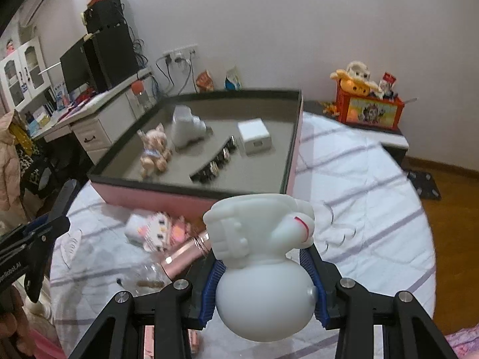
Q: Is the white box @ <254, 136> narrow enough to fit between fingers that open to 0.78 inches?
1. No 2. Yes
A: 1.
Q: Would a person carrying the toy box @ <369, 106> over to the white box @ <254, 136> have to move it toward the right or the left side of the photo?
1. left 2. right
A: 1.
Q: In camera terms, the target is the pink kitty toy @ <156, 229>: what left/right, up/down and forward/back move should the black strip @ <215, 163> make to get there?
1. 1.9 inches right, 3.1 inches down and 2.9 inches back 2. 1.9 inches left, 3.1 inches up and 2.9 inches back 3. 1.9 inches left, 3.1 inches down and 2.9 inches back 4. 1.9 inches right, 3.1 inches up and 2.9 inches back
A: 3.
